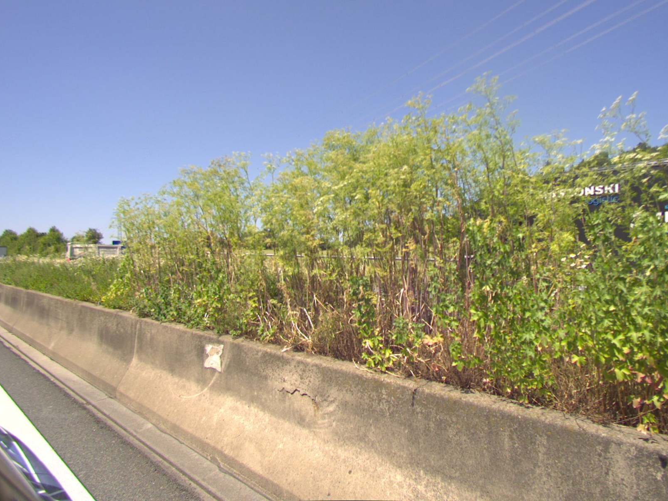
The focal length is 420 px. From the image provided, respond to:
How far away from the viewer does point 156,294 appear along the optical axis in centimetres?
501

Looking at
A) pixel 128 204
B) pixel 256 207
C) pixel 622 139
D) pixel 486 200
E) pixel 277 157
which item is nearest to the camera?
pixel 622 139

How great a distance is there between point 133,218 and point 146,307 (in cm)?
105

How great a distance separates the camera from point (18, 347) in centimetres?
740

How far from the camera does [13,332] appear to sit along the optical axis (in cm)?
860

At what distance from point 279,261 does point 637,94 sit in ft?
8.65

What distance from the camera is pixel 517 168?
7.80ft

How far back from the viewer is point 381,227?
8.49 feet

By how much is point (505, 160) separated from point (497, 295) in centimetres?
93

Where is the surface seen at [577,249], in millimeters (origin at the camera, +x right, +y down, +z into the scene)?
(1329, -8, 2218)

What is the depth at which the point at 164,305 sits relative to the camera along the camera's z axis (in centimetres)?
470

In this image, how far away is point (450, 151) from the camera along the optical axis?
9.84ft

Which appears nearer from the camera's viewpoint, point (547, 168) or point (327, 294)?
point (547, 168)

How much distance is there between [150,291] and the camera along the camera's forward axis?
4.92 meters

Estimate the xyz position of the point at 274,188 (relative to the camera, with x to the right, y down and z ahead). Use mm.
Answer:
(-497, -502, 3506)

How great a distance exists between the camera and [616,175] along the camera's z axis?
7.00ft

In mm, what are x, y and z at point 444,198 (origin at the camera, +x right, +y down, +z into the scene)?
(712, -325, 2657)

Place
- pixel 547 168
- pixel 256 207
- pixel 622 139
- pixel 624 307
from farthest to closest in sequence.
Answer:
pixel 256 207 > pixel 624 307 > pixel 547 168 > pixel 622 139

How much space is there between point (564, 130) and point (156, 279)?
4466mm

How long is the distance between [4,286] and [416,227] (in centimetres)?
1187

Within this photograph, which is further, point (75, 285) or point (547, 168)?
point (75, 285)

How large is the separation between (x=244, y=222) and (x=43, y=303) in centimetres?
572

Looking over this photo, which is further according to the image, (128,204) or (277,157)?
(128,204)
